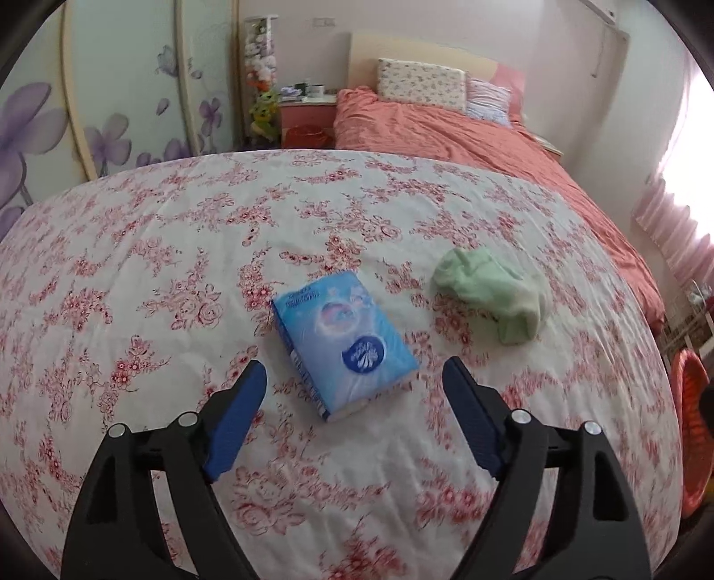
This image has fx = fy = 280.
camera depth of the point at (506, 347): 0.16 m
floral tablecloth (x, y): (178, 250)
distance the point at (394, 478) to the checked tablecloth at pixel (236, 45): not visible
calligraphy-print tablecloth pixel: not visible
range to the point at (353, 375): 0.12 m
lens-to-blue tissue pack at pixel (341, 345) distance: 0.13 m
